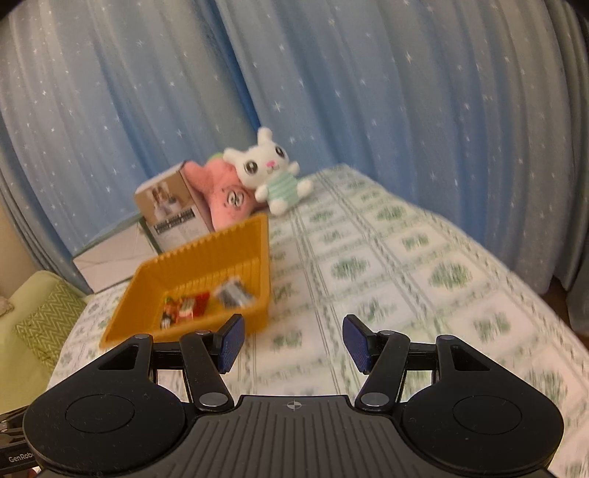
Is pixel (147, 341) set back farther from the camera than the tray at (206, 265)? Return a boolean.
False

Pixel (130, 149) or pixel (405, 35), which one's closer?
Pixel (405, 35).

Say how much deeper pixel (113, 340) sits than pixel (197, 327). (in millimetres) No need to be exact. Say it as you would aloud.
Forty-five millimetres.

